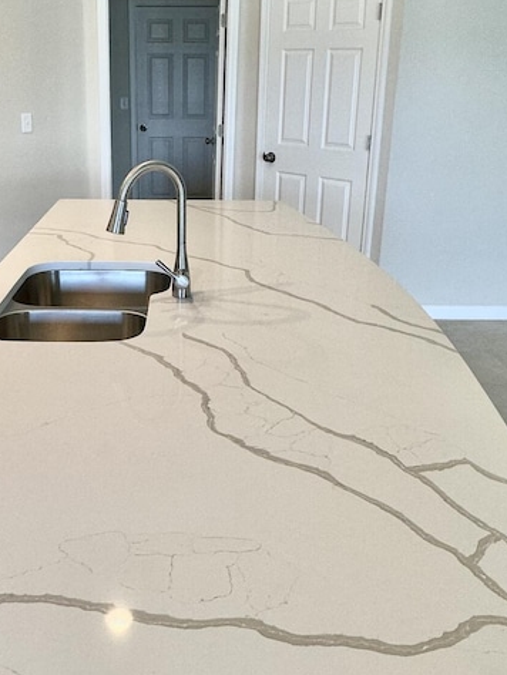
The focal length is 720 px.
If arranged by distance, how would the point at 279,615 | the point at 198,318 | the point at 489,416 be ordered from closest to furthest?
the point at 279,615 < the point at 489,416 < the point at 198,318

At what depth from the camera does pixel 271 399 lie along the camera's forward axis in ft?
4.33

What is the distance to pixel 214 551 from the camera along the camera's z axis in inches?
35.8

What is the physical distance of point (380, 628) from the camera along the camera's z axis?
0.82 m

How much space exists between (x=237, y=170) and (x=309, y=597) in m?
4.28

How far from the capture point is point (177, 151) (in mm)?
6126

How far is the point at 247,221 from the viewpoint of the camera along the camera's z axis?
8.98ft

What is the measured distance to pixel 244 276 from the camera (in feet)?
6.63

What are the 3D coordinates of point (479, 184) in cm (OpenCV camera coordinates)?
(130, -89, 427)

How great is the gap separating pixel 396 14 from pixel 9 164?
2.41 metres

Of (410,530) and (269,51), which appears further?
(269,51)

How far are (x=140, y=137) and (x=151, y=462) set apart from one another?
538cm

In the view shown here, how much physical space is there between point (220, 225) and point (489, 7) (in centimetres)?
235

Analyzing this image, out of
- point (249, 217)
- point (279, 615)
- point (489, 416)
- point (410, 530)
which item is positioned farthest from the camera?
point (249, 217)

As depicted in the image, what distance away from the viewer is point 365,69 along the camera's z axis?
162 inches

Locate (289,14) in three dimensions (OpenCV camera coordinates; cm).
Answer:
(22, -198, 437)

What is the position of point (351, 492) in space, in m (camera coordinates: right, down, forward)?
(0.14, 0.22, 1.06)

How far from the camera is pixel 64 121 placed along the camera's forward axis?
4.59 meters

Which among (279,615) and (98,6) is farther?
(98,6)

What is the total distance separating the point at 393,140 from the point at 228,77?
51.0 inches

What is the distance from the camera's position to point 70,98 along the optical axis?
4.59 meters

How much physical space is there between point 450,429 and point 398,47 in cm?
323

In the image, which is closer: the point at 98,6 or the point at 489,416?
the point at 489,416
